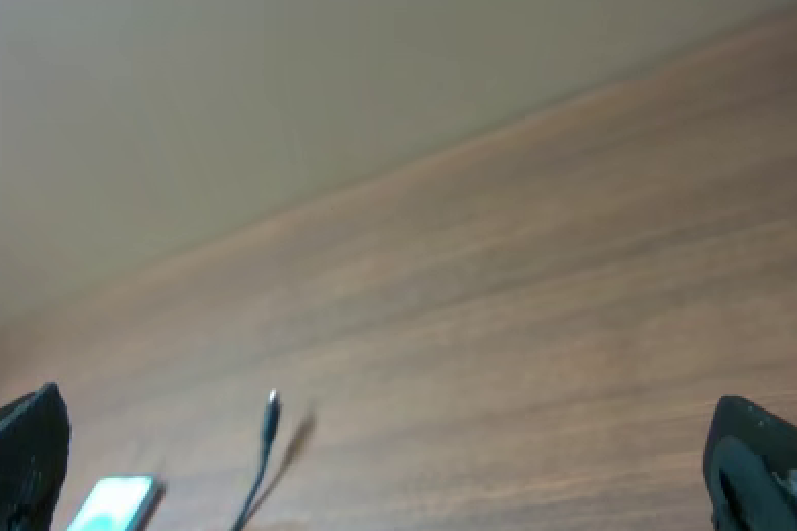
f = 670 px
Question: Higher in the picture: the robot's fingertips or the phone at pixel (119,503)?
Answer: In the picture, the robot's fingertips appear higher than the phone at pixel (119,503).

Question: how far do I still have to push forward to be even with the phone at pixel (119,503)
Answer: Something like 25.1 centimetres.

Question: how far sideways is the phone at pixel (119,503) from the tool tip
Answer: 18.9 centimetres to the left, roughly.

